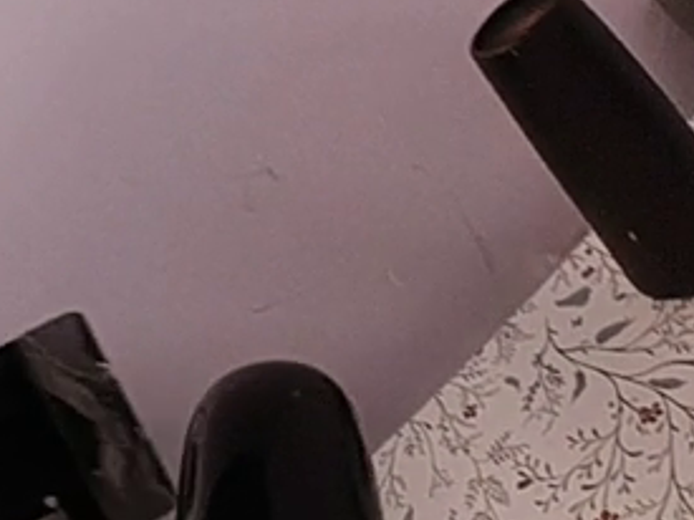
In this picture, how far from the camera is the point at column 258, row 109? about 26.0 inches
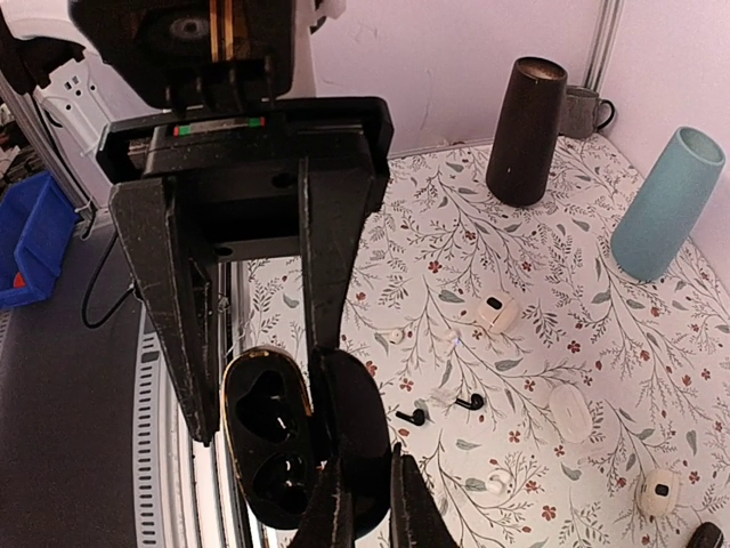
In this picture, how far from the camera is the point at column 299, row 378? about 3.9 inches
